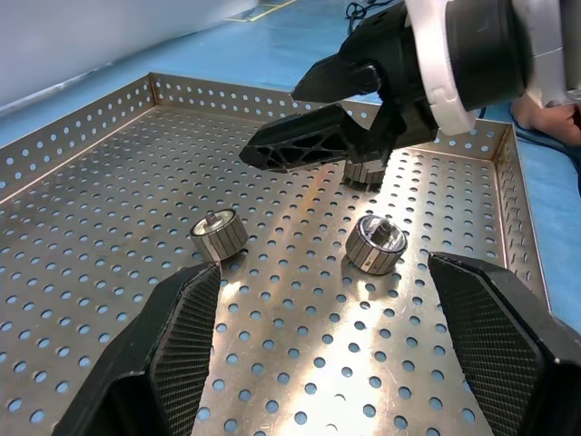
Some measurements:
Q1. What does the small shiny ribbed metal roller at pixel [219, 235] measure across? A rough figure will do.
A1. 3cm

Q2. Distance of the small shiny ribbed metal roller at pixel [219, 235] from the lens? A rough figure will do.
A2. 23cm

